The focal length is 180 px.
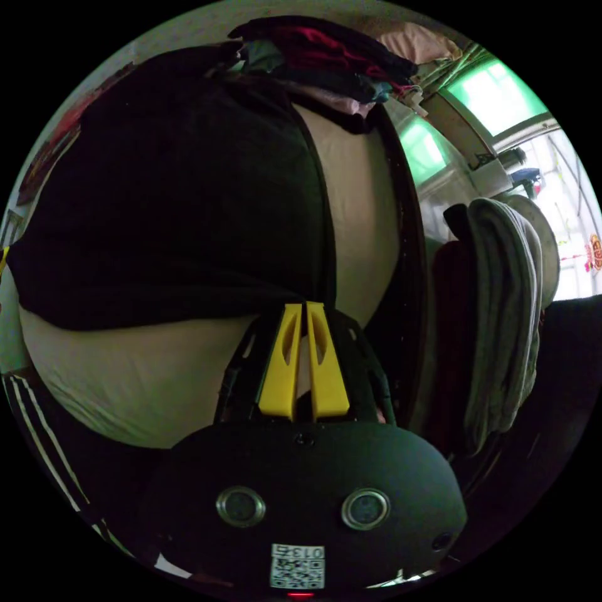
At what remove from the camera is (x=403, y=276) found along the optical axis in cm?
24.0

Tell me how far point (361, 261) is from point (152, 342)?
286 millimetres

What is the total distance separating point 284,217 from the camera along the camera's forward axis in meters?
0.194

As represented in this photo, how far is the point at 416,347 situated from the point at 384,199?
245mm

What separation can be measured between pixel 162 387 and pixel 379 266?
329 millimetres

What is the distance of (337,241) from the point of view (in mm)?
224

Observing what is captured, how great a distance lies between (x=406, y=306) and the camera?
22.7cm

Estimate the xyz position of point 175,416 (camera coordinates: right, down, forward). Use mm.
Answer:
(-158, 134, 160)

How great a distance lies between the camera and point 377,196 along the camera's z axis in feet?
0.817

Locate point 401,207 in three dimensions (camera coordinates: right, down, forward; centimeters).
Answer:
(16.4, -16.6, 24.3)

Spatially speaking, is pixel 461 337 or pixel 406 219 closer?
pixel 461 337

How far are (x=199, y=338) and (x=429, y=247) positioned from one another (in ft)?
1.036

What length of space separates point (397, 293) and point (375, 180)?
20.3cm

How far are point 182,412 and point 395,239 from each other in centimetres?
38.9

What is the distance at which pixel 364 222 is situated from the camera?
23.8 cm

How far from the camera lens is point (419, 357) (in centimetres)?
19.3

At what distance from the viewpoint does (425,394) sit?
0.186 metres

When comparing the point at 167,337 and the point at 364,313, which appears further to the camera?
the point at 364,313

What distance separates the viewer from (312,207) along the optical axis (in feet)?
0.683

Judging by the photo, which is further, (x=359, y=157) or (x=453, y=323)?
(x=359, y=157)

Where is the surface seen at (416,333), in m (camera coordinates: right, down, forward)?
(0.148, 0.034, 0.203)
